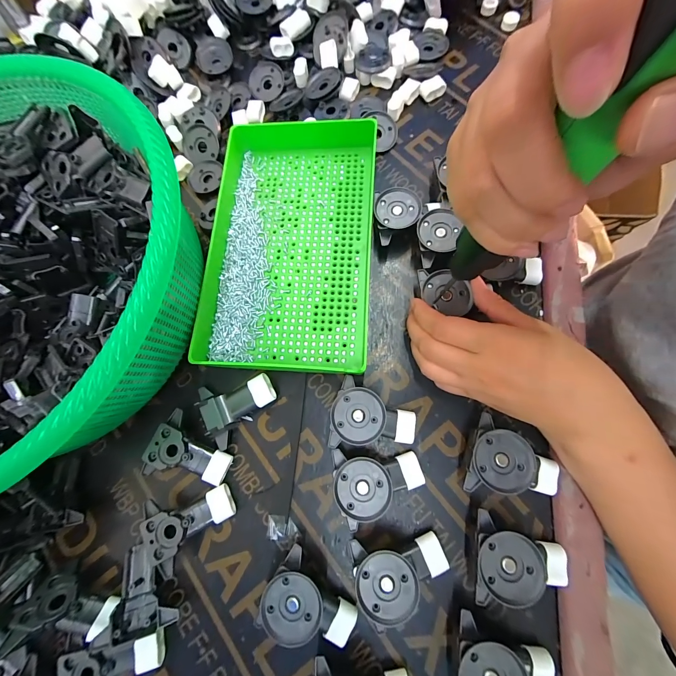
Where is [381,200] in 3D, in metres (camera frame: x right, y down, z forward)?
(0.041, -0.129, 0.269)

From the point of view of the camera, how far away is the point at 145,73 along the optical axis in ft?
1.103

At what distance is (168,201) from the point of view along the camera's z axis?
20.8 centimetres

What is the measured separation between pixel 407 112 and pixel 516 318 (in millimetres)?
266

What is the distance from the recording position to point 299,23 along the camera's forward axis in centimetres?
33.8

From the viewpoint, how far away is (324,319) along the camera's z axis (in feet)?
0.861

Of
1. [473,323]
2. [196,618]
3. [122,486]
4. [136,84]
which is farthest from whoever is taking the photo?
[136,84]

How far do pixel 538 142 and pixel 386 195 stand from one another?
19.0 centimetres

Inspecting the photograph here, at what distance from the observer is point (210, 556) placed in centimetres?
23.8

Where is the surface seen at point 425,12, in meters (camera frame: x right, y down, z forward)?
(0.104, -0.387, 0.342)

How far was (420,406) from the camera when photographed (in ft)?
0.809

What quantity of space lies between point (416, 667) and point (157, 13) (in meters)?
0.709

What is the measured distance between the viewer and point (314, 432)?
0.252 metres

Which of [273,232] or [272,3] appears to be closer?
[273,232]

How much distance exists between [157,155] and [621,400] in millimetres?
354

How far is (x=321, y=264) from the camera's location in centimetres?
27.5

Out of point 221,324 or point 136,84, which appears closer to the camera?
point 221,324

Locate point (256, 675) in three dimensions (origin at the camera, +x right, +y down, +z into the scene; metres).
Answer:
(-0.061, 0.252, 0.214)

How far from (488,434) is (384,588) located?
5.09 inches

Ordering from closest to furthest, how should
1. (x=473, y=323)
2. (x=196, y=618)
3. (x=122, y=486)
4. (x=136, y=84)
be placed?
(x=473, y=323)
(x=196, y=618)
(x=122, y=486)
(x=136, y=84)

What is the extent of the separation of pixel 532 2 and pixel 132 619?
28.65 inches

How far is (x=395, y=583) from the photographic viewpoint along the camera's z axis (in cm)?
19.8

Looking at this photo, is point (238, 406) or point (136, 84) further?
point (136, 84)
